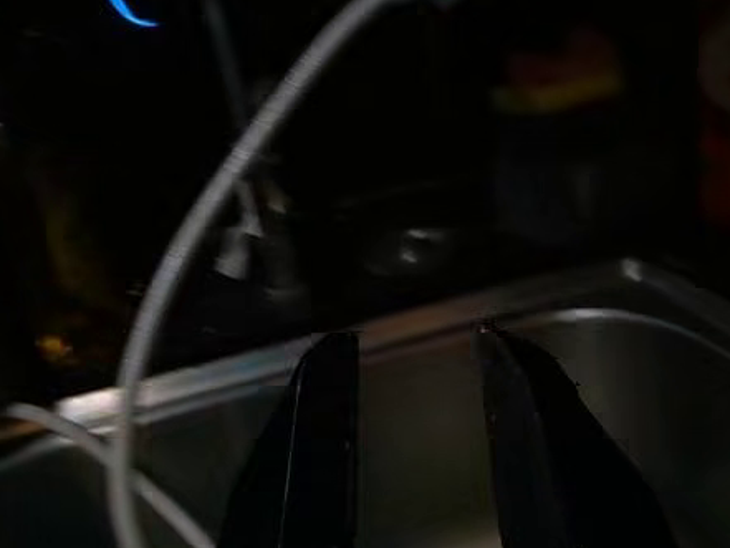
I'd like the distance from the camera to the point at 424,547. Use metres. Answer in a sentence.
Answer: The point at 424,547 appears at a camera distance of 0.489 m.
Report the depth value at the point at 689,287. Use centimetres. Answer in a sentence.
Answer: The point at 689,287 sits 43.4 cm from the camera.
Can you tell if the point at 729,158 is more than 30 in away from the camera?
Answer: No
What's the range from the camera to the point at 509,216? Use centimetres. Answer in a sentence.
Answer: The distance between the lens and the point at 509,216 is 50.8 cm.
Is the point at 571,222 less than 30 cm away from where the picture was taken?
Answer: No
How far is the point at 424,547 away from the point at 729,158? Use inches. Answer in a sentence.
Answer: In the real scene, the point at 424,547 and the point at 729,158 are separated by 13.5 in, point to point.
